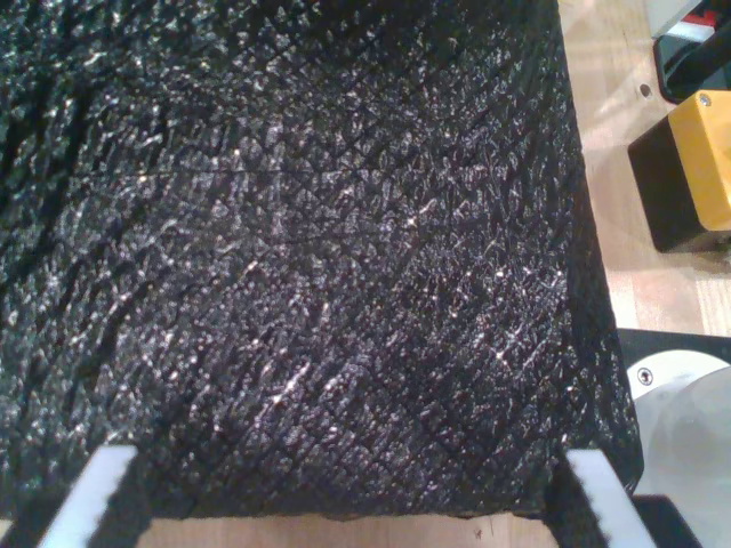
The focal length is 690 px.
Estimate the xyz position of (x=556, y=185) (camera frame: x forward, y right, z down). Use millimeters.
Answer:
(275, 75, -37)

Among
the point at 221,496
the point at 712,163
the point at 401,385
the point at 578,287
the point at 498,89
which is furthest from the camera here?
the point at 712,163

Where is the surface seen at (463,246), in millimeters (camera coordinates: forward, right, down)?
(245, 34, -12)

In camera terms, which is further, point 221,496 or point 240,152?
point 240,152

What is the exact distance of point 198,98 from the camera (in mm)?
237

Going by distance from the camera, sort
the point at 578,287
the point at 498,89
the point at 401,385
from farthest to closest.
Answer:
the point at 498,89
the point at 578,287
the point at 401,385

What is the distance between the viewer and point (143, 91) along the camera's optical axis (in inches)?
9.11

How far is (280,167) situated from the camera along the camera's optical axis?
0.236 meters

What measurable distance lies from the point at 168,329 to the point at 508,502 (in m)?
0.118

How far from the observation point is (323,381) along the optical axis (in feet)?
0.691

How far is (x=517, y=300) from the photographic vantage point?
24.2cm

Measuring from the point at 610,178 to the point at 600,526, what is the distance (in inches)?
12.77

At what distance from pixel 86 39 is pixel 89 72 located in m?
0.013

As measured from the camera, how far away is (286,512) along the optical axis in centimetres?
20.1

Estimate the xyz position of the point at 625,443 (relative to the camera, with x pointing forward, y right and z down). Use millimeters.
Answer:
(240, 88, 56)

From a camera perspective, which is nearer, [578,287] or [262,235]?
[262,235]

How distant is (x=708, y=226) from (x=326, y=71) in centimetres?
21.8

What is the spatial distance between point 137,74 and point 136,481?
156 millimetres

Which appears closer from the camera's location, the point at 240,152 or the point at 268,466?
the point at 268,466

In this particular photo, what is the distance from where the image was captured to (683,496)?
286 millimetres

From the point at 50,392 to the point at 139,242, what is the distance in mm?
49

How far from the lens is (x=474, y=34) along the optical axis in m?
0.293

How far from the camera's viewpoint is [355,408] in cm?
21.1
